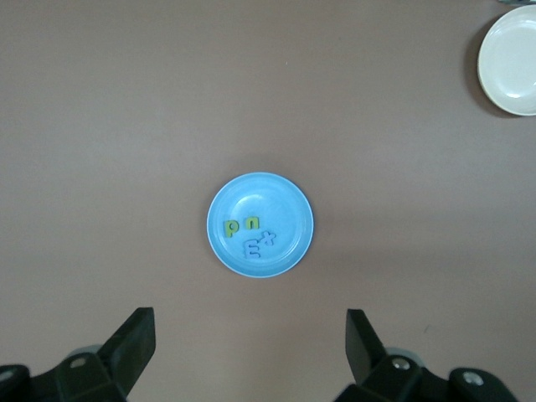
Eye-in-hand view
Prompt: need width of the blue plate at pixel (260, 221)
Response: Probably around 19.9 cm.

